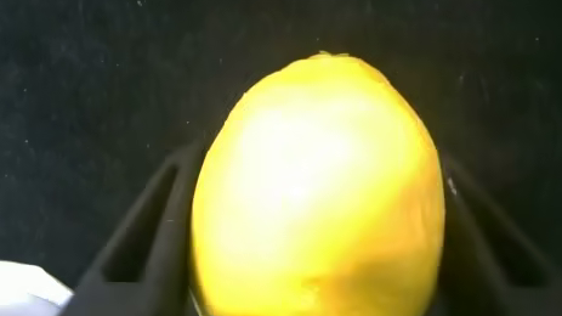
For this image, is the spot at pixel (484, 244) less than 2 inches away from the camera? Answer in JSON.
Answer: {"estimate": false}
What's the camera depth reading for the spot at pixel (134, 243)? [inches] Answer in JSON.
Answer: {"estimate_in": 3.5}
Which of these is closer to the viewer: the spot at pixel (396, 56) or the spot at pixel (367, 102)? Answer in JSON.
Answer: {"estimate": "spot at pixel (367, 102)"}
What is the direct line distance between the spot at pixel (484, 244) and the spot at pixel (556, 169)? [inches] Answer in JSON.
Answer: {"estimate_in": 2.3}
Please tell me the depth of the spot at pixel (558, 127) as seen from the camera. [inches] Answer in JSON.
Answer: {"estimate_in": 4.9}
